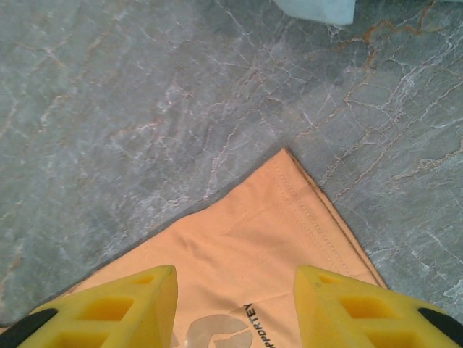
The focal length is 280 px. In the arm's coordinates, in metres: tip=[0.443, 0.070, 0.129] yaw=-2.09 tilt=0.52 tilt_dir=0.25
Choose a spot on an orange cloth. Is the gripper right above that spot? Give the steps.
Orange cloth: pixel (236, 251)
Where the gripper would land: (293, 209)
Error right in the image: about -0.042 m
Error up in the image: about -0.035 m
Image right, in the arm's axes = (cos(yaw), sin(yaw)) = (cos(-2.09), sin(-2.09)) = (-0.496, -0.868)
Image up, in the arm's axes = (-sin(yaw), cos(yaw)) = (0.868, -0.496)
Move = error right * image right + error up * image up = -0.042 * (-0.496, -0.868) + (-0.035) * (0.868, -0.496) = (-0.010, 0.054) m
New position = tip + move = (0.443, 0.070) + (-0.010, 0.054) = (0.433, 0.124) m
Distance to move = sqrt((-0.010)^2 + 0.054^2) = 0.055 m
Lined up (within 0.02 m)? 0.055 >= 0.02, so no
